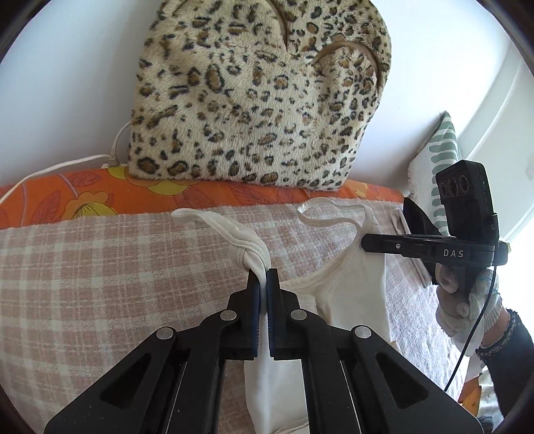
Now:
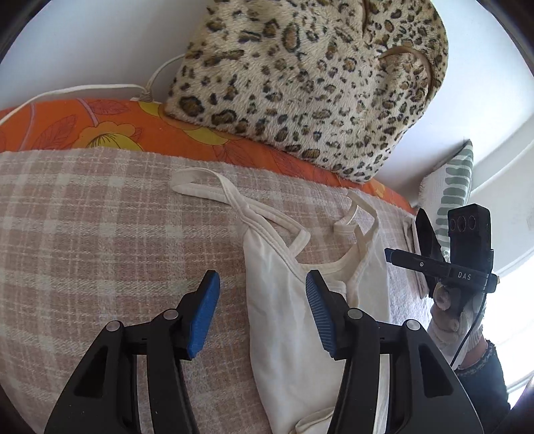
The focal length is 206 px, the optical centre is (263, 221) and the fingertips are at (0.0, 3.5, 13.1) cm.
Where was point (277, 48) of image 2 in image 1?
[205, 93]
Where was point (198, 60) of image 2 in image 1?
[141, 125]
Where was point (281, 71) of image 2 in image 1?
[215, 112]
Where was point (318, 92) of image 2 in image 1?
[256, 120]
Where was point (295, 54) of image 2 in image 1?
[223, 93]
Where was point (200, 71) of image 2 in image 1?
[146, 135]
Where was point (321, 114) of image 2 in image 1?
[266, 139]
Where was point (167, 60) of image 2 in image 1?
[121, 128]
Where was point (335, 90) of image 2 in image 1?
[274, 112]
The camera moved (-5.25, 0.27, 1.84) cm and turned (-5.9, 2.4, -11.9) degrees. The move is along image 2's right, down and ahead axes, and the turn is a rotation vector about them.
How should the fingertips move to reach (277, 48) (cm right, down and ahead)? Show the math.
In image 1: (205, 93)
Lens distortion: too large to triangulate
Estimated depth: about 15.1 cm
Right of the camera: about 1.4 cm
Down from the camera: about -17.2 cm
Offset = (right, down, depth) - fingertips = (1.4, -17.2, 15.1) - (0.0, 3.5, 13.1) = (1.4, -20.7, 2.0) cm
Between the fingers? no
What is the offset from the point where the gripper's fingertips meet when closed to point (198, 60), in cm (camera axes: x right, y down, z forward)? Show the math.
In image 1: (141, 125)
Lens distortion: too large to triangulate
Estimated depth: about 14.2 cm
Right of the camera: about -6.1 cm
Down from the camera: about -15.0 cm
Offset = (right, down, depth) - fingertips = (-6.1, -15.0, 14.2) - (0.0, 3.5, 13.1) = (-6.1, -18.5, 1.1) cm
Between the fingers? no
